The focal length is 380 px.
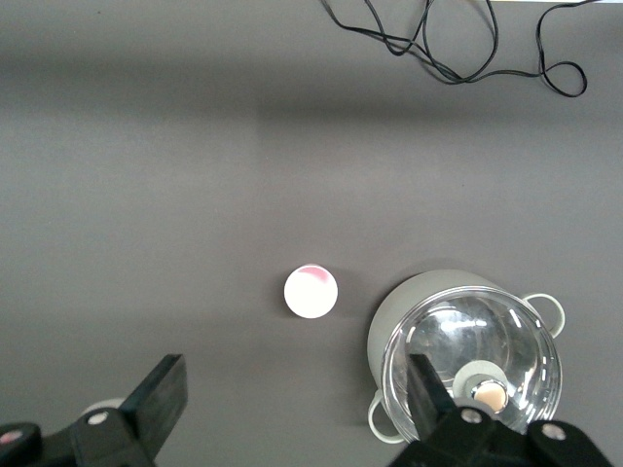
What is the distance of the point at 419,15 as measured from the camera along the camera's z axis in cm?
60.2

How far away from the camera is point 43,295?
626 millimetres

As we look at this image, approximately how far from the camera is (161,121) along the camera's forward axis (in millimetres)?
609

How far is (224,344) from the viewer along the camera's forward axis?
2.079ft

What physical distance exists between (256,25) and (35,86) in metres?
0.371

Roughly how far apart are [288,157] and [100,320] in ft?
1.371

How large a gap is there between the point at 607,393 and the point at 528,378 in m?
0.230

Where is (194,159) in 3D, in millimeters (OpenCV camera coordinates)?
(-196, -124, 613)

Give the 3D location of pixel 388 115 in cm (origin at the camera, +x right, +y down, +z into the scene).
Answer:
(12.2, -19.5, 61.1)

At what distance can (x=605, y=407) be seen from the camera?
0.645 m

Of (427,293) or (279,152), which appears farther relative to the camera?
(279,152)

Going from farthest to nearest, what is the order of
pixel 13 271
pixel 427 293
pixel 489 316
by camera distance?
pixel 13 271
pixel 489 316
pixel 427 293

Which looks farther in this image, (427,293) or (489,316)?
(489,316)

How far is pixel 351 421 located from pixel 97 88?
0.698 meters

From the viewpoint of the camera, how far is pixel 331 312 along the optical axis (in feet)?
2.073

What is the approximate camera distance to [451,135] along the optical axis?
24.17 inches

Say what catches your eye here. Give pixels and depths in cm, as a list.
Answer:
- knob (492, 395): 44.2 cm

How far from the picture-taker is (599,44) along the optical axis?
607 millimetres
